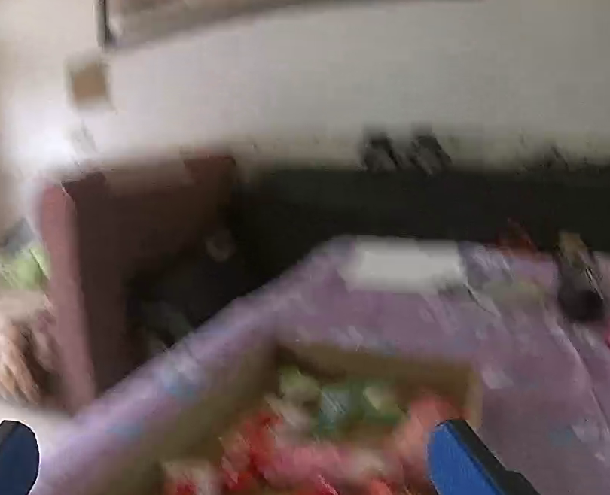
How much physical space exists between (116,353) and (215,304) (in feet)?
1.26

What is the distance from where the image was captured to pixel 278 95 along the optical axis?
2.01m

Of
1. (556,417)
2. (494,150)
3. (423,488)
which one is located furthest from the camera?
(494,150)

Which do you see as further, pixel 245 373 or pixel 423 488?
pixel 245 373

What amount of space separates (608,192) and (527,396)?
1441 millimetres

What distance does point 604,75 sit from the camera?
1.51m

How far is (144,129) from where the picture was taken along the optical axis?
2280mm

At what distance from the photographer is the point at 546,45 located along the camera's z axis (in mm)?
1572

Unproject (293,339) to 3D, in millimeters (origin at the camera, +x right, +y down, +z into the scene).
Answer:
(-11, 88, 441)

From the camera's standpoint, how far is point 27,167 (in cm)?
264.8

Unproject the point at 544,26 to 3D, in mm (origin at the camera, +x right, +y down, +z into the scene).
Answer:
(1002, -900, 1554)

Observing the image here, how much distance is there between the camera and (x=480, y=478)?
0.08 metres

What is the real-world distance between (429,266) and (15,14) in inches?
123.82

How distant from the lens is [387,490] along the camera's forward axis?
25.2cm

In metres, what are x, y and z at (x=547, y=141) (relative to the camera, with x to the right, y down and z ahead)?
(0.986, -0.437, 1.655)

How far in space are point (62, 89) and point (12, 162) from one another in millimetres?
718

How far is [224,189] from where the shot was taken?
1.96 metres

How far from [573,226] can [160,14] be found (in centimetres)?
208.9

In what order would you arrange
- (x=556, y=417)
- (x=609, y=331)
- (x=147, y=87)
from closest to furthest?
(x=556, y=417)
(x=609, y=331)
(x=147, y=87)

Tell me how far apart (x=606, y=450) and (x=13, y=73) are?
3.38 metres

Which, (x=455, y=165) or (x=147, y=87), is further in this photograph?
(x=147, y=87)

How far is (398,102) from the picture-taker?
183.5 cm

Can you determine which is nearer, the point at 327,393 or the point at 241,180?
the point at 327,393
